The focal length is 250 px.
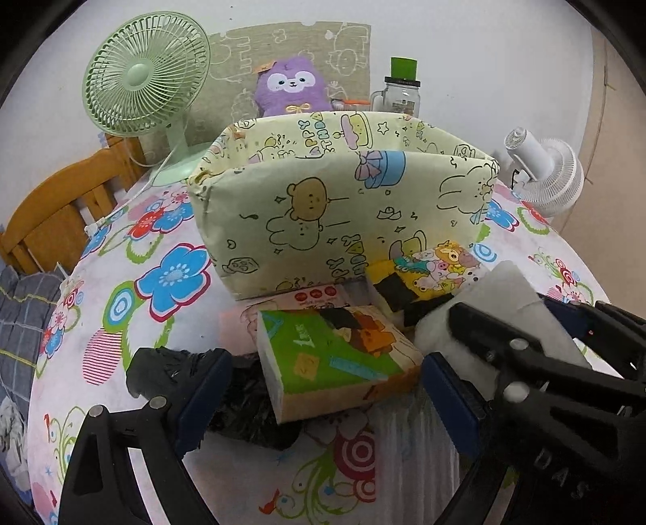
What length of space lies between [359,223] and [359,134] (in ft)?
0.507

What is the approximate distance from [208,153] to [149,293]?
0.135 metres

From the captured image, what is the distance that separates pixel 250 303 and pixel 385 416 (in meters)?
0.114

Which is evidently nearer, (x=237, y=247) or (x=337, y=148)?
(x=237, y=247)

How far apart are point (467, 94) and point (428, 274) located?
0.691m

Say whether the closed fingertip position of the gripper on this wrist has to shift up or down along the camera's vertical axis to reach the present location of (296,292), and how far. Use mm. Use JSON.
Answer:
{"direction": "up", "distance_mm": 28}

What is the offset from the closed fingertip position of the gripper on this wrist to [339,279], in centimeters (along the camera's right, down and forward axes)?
(1.0, -3.7, 4.5)

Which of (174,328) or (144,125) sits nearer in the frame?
(174,328)

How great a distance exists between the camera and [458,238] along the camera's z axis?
167 mm

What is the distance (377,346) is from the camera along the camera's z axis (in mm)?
117

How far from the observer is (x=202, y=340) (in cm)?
15.5

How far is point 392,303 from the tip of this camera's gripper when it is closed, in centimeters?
4.5

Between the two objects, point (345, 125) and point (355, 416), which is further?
point (345, 125)

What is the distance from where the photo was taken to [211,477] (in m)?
0.095

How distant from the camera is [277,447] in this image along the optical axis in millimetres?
97

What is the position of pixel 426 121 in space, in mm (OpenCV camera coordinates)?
(270, -431, 523)

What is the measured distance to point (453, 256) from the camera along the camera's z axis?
0.153 metres

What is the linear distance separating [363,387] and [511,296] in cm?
9.0

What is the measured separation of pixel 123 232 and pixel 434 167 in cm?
37.2

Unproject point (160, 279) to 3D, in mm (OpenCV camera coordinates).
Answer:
(-154, -2, 194)

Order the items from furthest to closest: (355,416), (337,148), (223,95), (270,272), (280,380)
(223,95) > (337,148) > (270,272) > (355,416) > (280,380)

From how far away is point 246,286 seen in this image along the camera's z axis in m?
0.163

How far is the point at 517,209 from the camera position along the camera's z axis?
272 mm

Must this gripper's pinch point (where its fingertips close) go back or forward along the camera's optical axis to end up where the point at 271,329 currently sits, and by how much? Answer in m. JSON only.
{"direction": "back", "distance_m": 0.021}

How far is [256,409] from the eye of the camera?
0.100 metres

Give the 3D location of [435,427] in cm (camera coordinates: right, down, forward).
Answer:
(6.2, 8.2, 11.3)

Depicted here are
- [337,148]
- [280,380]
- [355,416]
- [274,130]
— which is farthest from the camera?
[337,148]
